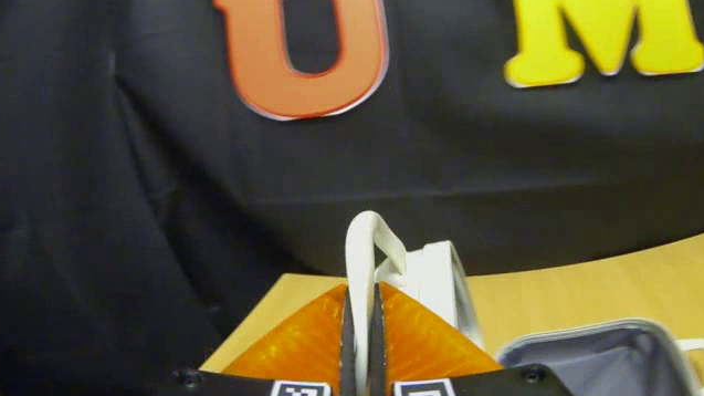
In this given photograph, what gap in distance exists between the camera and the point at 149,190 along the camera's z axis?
0.601 meters

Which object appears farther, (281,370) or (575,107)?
(575,107)

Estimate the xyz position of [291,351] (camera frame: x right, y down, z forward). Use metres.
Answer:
(-0.019, 0.055, 0.099)

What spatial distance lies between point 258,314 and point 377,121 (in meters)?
0.409

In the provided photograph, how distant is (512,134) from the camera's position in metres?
0.472

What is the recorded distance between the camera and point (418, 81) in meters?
0.472

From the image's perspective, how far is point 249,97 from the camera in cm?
54.6

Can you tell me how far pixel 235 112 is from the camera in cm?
56.3

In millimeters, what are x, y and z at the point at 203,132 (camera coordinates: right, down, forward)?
(-270, -125, 585)

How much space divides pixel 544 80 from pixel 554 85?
0.019m

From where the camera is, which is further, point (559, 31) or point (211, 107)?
point (211, 107)

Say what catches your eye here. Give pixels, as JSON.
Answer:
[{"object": "lid handle", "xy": [360, 263]}]

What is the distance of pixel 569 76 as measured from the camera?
0.409 metres

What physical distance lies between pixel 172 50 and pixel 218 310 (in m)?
0.623

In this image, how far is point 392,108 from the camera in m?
0.499

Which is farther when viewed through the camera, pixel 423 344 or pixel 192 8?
pixel 192 8

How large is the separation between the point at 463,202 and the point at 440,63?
249 mm

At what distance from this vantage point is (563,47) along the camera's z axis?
15.39 inches
